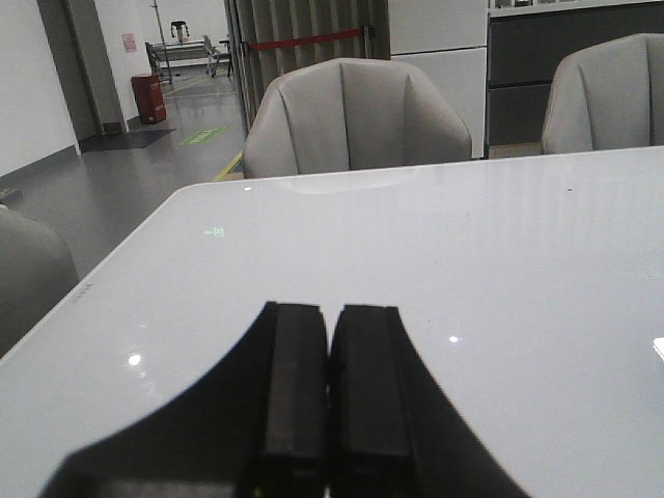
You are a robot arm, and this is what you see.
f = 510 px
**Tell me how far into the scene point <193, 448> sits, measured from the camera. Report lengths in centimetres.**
It's roughly 6.7cm from the lens.

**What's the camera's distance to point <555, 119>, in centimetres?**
I'd say 96.2cm.

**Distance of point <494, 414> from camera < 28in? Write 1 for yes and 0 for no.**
1

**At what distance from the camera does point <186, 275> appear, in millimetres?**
About 591mm.

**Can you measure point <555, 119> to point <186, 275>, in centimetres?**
Around 74.1cm, point to point.

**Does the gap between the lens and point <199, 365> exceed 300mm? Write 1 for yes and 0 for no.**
1

